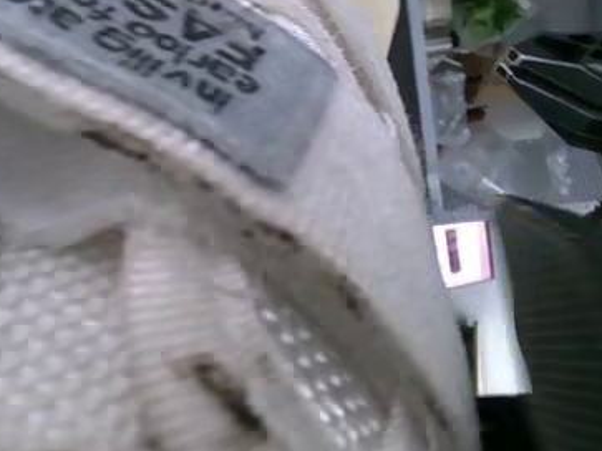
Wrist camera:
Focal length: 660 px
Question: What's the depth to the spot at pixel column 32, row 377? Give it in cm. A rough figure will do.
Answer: around 7 centimetres

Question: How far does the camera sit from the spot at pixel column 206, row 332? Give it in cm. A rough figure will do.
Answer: around 7 centimetres

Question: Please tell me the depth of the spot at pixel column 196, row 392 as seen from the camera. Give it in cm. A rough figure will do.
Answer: around 7 centimetres

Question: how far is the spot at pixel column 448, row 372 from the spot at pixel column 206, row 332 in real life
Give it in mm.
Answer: around 29 millimetres

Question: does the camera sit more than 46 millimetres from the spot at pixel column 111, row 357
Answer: yes

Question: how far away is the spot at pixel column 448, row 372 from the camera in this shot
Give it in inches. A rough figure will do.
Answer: around 3 inches

